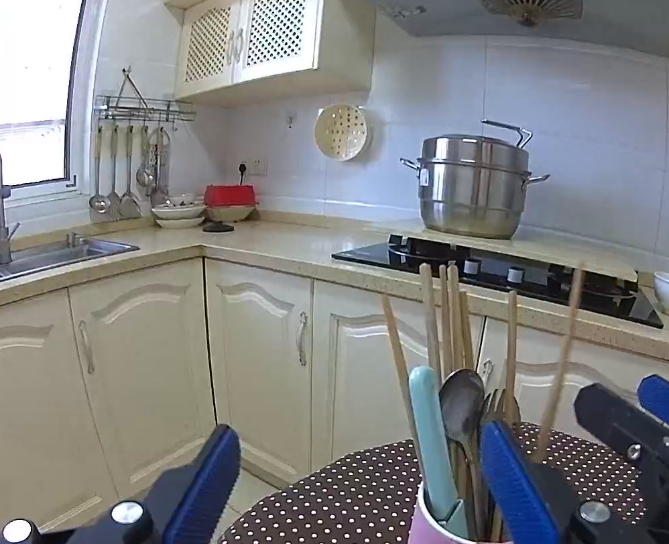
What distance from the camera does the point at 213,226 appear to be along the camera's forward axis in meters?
1.49

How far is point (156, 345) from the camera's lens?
42.30 inches

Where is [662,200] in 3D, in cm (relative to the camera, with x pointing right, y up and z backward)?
(95.7, 24.9, -92.5)

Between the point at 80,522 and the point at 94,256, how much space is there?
0.76m

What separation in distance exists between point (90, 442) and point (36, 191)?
2.966ft

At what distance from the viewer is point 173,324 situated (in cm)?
112.1

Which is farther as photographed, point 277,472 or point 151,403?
point 277,472

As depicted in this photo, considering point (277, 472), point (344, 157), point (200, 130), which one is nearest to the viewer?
point (277, 472)

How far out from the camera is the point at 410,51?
4.301ft

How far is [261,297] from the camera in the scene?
3.521 feet

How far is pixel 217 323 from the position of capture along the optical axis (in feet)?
3.93

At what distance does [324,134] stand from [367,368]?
0.95 metres

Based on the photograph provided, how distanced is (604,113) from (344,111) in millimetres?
906

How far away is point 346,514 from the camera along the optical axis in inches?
12.52

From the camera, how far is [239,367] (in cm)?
118.0

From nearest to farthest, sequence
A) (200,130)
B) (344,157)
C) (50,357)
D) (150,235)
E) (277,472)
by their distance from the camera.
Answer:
1. (50,357)
2. (277,472)
3. (150,235)
4. (344,157)
5. (200,130)

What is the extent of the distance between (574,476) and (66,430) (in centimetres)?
107.7

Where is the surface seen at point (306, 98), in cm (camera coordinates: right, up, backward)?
(-11.9, 71.0, -158.5)

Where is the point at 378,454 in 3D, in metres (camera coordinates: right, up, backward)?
(0.046, -0.196, -0.412)

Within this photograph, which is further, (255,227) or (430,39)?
(255,227)

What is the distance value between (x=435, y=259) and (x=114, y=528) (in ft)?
3.24

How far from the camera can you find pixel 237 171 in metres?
1.84
